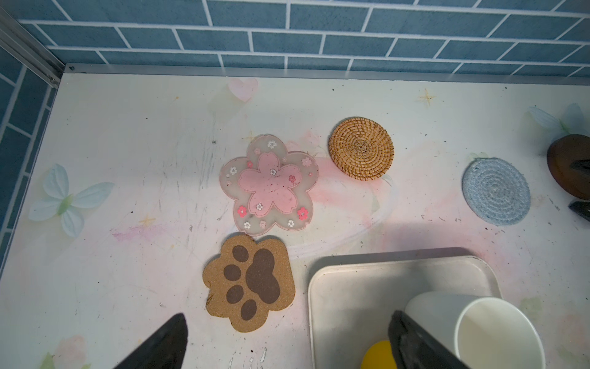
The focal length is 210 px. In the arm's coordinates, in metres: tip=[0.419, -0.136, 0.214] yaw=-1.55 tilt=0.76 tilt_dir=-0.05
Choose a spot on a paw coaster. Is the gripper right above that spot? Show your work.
Paw coaster: pixel (249, 284)
Spot straight below the gripper: (276, 283)
Gap right in the image: about -0.038 m
Gap up in the image: about -0.001 m
Image right, in the arm's axes = (cos(yaw), sin(yaw)) = (cos(-1.55), sin(-1.55)) = (0.021, -1.000)
Image up, in the arm's axes = (-sin(yaw), cos(yaw)) = (1.000, 0.021)
Move = gap right * image right + gap up * image up = -0.038 * (0.021, -1.000) + (-0.001) * (1.000, 0.021) = (-0.002, 0.038) m
Goal = tip + move = (0.419, -0.136) + (-0.002, 0.038) = (0.417, -0.098) m
Length of the move = sqrt((-0.002)^2 + 0.038^2) = 0.038 m
Lined up (within 0.02 m)? 0.038 >= 0.02, so no
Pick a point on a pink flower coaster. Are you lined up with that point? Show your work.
Pink flower coaster: pixel (269, 185)
Spot straight below the gripper: (276, 283)
Gap right in the image: about -0.012 m
Gap up in the image: about 0.134 m
Image right, in the arm's axes = (cos(yaw), sin(yaw)) = (cos(-1.55), sin(-1.55)) = (0.021, -1.000)
Image up, in the arm's axes = (-sin(yaw), cos(yaw)) = (1.000, 0.021)
Move = gap right * image right + gap up * image up = -0.012 * (0.021, -1.000) + 0.134 * (1.000, 0.021) = (0.134, 0.015) m
Goal = tip + move = (0.419, -0.136) + (0.134, 0.015) = (0.553, -0.121) m
Length of the move = sqrt(0.134^2 + 0.015^2) = 0.135 m
Lined up (within 0.02 m)? 0.135 >= 0.02, so no
